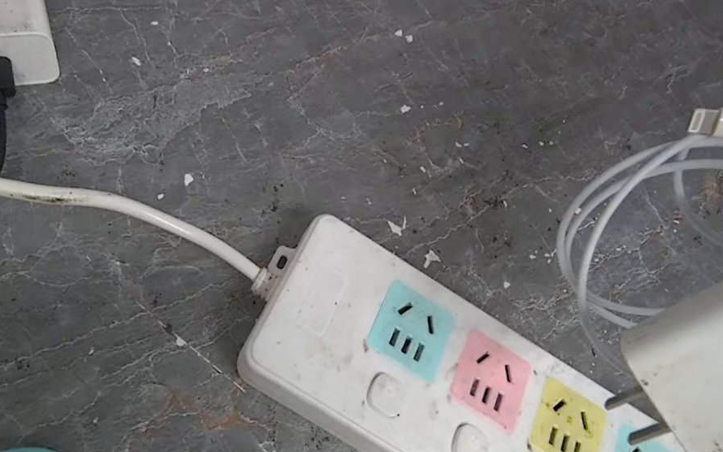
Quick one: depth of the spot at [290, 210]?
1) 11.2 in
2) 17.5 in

1

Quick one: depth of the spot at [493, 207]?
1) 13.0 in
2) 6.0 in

1

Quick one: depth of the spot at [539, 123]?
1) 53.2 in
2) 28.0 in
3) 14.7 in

3

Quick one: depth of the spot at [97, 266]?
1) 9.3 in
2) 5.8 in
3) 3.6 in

1

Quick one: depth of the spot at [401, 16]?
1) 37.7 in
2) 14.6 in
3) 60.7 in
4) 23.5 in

2

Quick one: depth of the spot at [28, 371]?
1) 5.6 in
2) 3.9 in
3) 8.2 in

3

